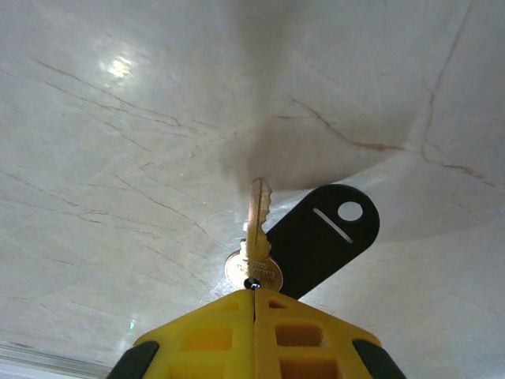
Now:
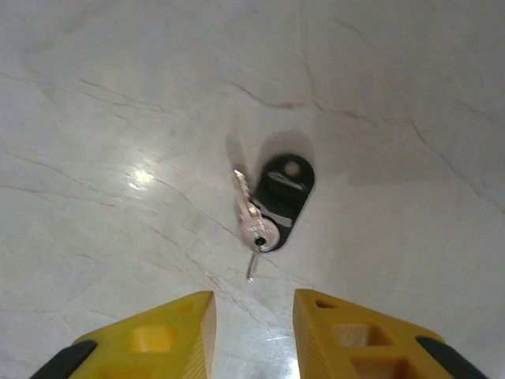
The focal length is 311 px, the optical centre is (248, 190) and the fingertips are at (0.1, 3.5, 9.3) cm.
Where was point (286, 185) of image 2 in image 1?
[331, 229]
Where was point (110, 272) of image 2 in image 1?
[96, 278]
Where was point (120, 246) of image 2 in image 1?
[108, 259]
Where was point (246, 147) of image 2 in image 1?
[295, 185]
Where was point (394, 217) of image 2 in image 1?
[454, 273]
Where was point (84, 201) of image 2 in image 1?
[57, 213]
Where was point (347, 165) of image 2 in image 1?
[427, 223]
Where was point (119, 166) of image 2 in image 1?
[108, 183]
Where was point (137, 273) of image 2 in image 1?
[129, 282]
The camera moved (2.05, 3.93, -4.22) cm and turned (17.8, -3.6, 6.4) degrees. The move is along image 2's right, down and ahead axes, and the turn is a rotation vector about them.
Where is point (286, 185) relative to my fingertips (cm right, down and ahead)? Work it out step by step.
Match in image 1: (331, 229)
Lens distortion: small
Without the rotation = (331, 229) rotated by (-17.8, 3.6, -6.4) degrees = (371, 324)
Disparity in y = 324 - 185 = 139 px
Pixels from centre = 324 - 190 = 134 px
Depth = (focal length · move down - pixels from centre · move ahead) / disparity = (311 · 3.93 - 134 · (-4.22)) / 139 = (1222.23 - (-565.48)) / 139 = 1787.71 / 139 = 12.9 cm
Right of the camera = (x - centre x) · depth / focal length = (286 - 248) · 12.9 / 311 = 1.6 cm
Down from the camera = (y - centre y) · depth / focal length = (185 - 190) · 12.9 / 311 = -0.2 cm
Offset = (right, down, depth) - fingertips = (1.6, -0.2, 12.9) - (0.1, 3.5, 9.3) = (1.5, -3.7, 3.6) cm
Between the fingers? no
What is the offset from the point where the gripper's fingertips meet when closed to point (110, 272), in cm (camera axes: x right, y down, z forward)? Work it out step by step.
Match in image 1: (96, 278)
Lens distortion: small
Without the rotation = (96, 278) rotated by (-17.8, 3.6, -6.4) degrees = (115, 411)
Disparity in y = 411 - 272 = 139 px
Pixels from centre = 411 - 190 = 221 px
Depth = (focal length · move down - pixels from centre · move ahead) / disparity = (311 · 3.93 - 221 · (-4.22)) / 139 = (1222.23 - (-932.62)) / 139 = 2154.85 / 139 = 15.5 cm
Right of the camera = (x - centre x) · depth / focal length = (110 - 248) · 15.5 / 311 = -6.9 cm
Down from the camera = (y - centre y) · depth / focal length = (272 - 190) · 15.5 / 311 = 4.1 cm
Offset = (right, down, depth) - fingertips = (-6.9, 4.1, 15.5) - (0.1, 3.5, 9.3) = (-7.0, 0.6, 6.2) cm
Between the fingers? no
